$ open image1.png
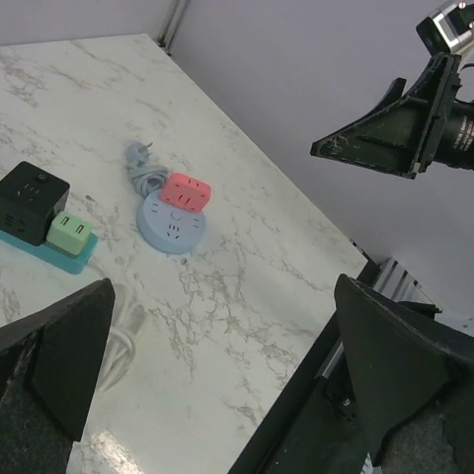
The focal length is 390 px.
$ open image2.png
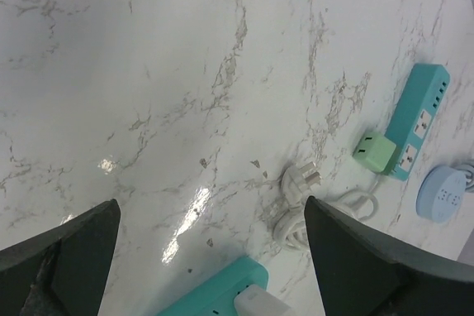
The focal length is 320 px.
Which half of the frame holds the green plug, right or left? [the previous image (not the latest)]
Left
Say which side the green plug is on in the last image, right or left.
Right
